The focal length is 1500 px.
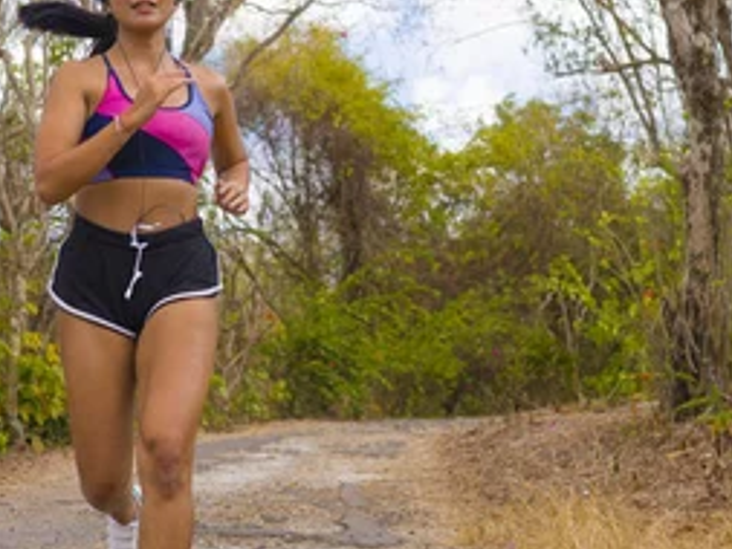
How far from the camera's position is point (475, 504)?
753 centimetres

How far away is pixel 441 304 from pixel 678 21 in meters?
14.4

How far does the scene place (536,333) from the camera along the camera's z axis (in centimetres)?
2190

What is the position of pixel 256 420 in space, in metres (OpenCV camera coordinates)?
(-1.33, 1.76, 18.05)

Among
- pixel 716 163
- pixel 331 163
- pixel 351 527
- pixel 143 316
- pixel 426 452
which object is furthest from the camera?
pixel 331 163

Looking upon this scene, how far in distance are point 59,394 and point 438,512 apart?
18.0 ft

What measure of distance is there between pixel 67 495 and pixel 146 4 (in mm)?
4658

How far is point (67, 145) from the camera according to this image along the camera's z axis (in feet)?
12.5

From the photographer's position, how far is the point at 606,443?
8892mm

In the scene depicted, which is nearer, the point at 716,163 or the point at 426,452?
the point at 716,163

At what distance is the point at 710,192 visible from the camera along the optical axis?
335 inches

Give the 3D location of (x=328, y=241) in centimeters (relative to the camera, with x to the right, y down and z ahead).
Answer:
(-59, -51, 2309)

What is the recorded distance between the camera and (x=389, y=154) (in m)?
23.0

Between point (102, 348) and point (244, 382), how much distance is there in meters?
14.8

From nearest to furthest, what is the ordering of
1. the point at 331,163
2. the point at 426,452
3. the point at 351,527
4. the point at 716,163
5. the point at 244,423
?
1. the point at 351,527
2. the point at 716,163
3. the point at 426,452
4. the point at 244,423
5. the point at 331,163

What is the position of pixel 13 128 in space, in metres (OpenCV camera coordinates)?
(-3.27, -1.35, 13.62)

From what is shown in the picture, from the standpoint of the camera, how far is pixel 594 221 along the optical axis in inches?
868

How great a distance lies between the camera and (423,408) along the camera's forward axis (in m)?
22.7

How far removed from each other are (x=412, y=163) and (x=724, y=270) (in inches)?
585

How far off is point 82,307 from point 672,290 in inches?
214

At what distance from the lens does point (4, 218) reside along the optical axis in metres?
12.2

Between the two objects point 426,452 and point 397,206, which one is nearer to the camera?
point 426,452
